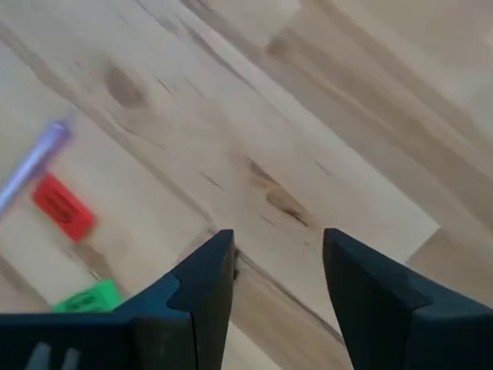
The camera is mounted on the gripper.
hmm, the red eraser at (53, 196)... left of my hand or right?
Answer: Left.
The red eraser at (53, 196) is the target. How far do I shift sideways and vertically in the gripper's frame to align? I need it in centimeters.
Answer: Left: 14.8 centimeters, down: 3.2 centimeters.
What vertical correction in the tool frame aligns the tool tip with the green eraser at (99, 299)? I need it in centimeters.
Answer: Down: 9.6 centimeters.
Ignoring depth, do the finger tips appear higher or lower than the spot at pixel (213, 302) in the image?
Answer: Higher.
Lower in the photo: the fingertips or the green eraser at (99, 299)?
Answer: The green eraser at (99, 299).
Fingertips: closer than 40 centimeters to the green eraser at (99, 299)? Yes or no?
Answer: Yes.
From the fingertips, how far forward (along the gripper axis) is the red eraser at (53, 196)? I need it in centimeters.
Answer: 11.5 centimeters.
